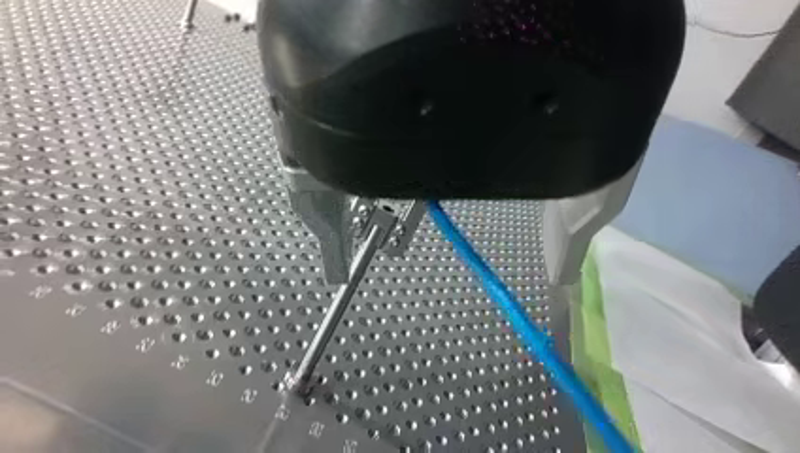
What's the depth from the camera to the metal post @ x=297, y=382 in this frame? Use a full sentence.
The camera's distance to the metal post @ x=297, y=382 comes out to 12.6 inches.
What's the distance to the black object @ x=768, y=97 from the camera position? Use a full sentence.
From where the picture was taken, the black object @ x=768, y=97 is about 51.6 inches away.
